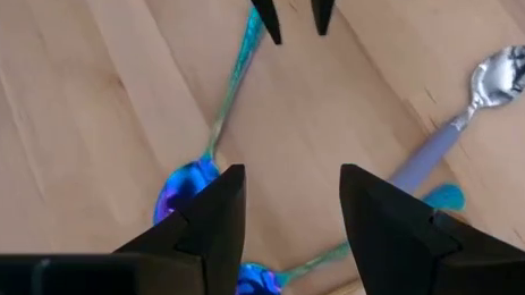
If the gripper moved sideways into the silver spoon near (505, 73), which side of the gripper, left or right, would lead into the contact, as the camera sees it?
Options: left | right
right
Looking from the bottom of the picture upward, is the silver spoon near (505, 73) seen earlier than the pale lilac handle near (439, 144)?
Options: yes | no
no
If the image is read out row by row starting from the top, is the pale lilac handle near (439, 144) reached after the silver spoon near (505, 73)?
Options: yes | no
yes
